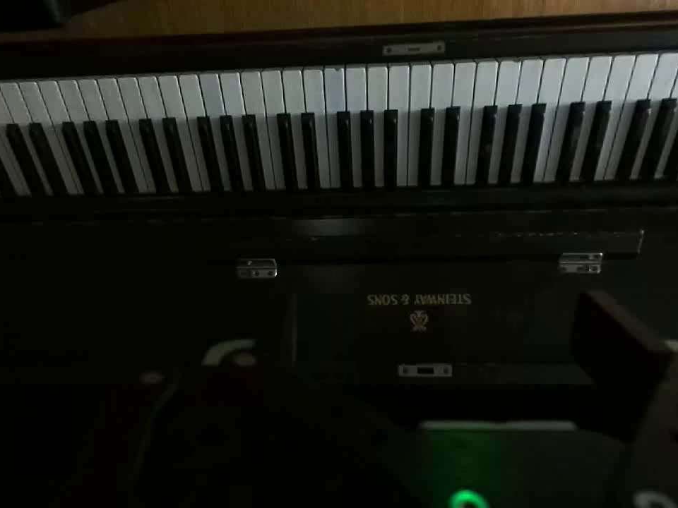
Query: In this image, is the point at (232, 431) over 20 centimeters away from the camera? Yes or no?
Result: No
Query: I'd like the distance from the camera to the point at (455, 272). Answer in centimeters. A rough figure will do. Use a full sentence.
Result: Seen from the camera, the point at (455, 272) lies at a depth of 63 centimeters.
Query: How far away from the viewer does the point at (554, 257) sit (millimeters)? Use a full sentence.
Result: Seen from the camera, the point at (554, 257) lies at a depth of 619 millimeters.
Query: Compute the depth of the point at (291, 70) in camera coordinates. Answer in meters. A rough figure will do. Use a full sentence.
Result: The distance from the camera to the point at (291, 70) is 0.58 meters.
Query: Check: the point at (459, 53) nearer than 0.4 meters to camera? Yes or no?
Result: No
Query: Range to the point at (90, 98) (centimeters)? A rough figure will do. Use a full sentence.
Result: The point at (90, 98) is at a depth of 61 centimeters.
